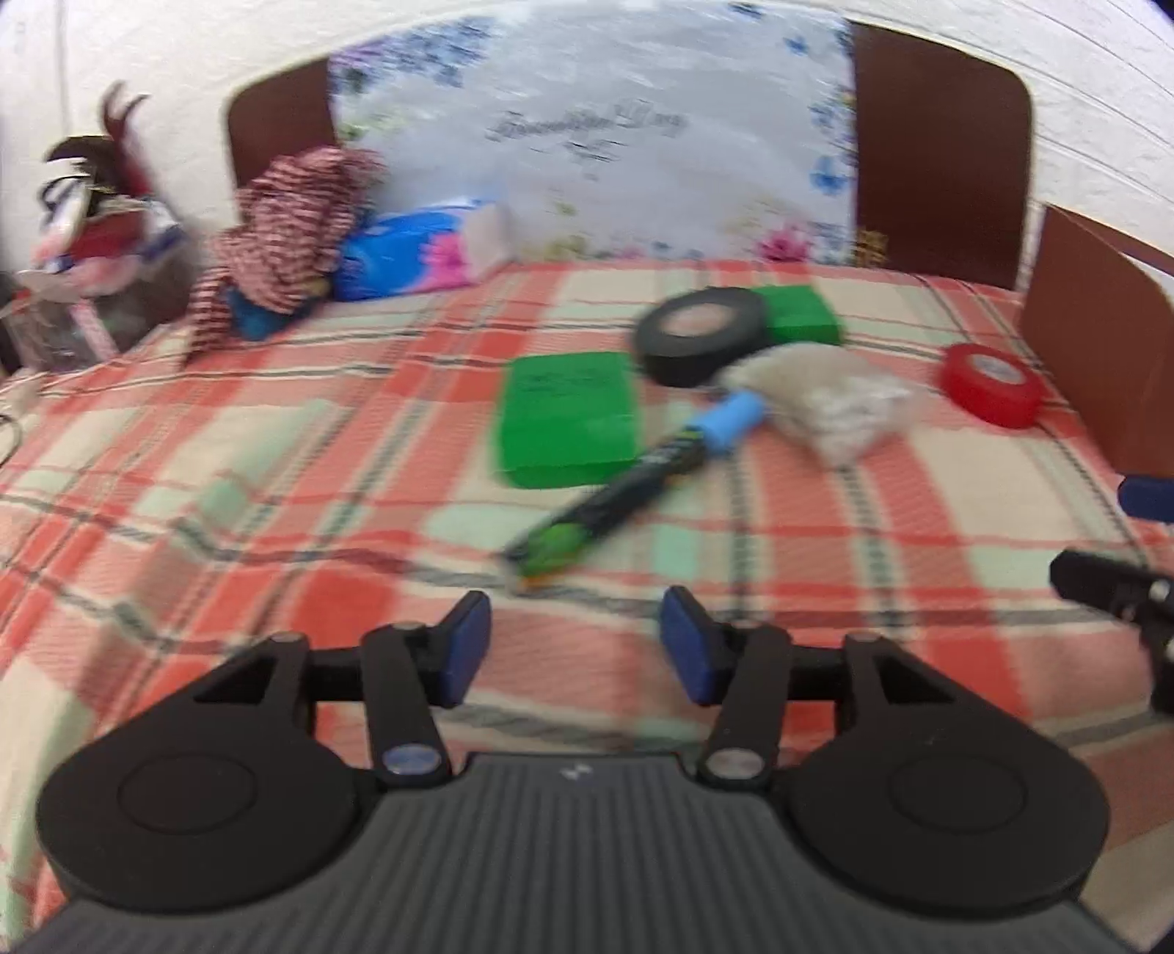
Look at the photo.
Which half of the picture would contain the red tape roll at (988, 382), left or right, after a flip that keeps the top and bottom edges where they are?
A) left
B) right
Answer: A)
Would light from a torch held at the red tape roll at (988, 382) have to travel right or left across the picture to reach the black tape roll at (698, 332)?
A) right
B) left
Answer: B)
